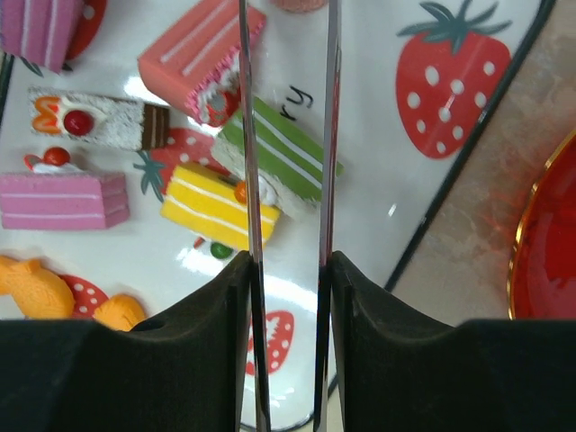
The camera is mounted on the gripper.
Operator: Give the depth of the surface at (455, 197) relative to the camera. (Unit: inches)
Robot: about 8.8in
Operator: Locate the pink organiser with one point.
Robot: I don't see a pink organiser.
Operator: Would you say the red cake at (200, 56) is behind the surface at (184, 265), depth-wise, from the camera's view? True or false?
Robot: false
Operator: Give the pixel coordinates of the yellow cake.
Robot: (208, 205)
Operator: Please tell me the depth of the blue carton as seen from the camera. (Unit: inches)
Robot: I can't spot any blue carton.
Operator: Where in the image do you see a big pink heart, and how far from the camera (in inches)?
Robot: The camera can't see the big pink heart from here.
